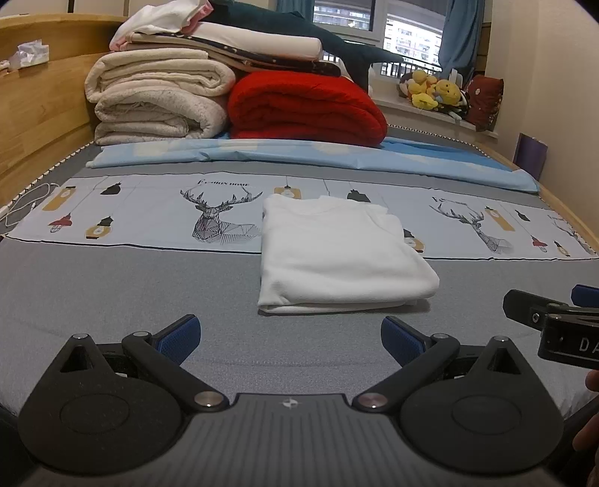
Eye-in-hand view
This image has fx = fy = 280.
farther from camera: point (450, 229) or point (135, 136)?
point (135, 136)

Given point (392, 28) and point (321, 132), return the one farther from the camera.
point (392, 28)

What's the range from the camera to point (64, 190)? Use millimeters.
582 millimeters

